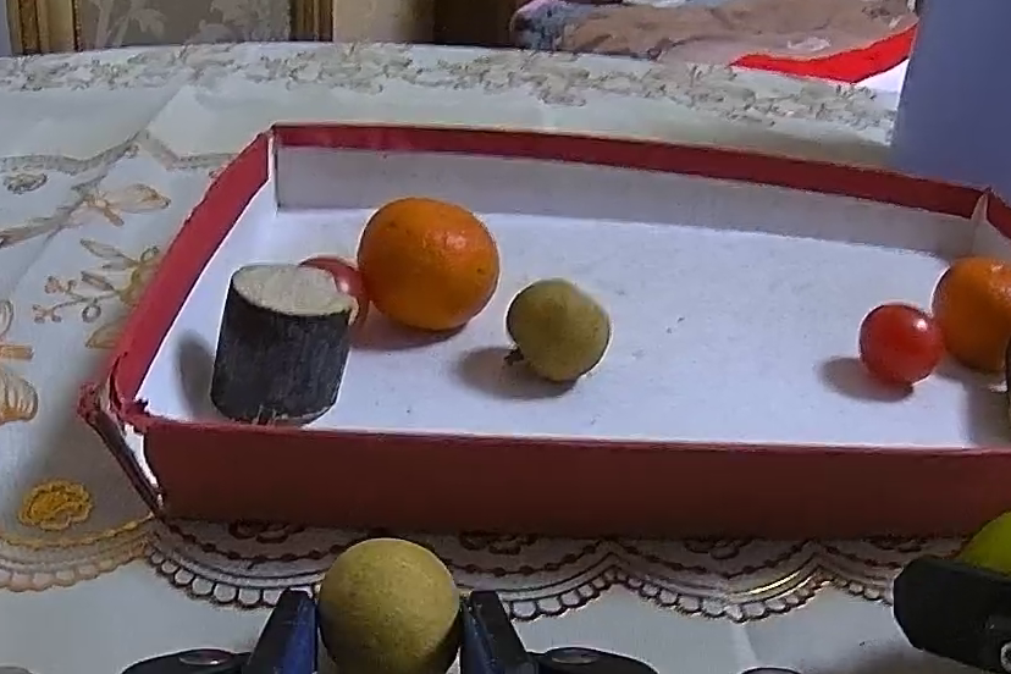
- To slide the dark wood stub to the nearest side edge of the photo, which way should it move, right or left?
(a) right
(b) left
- b
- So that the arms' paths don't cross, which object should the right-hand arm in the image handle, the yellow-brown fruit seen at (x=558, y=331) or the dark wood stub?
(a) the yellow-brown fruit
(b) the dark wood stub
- a
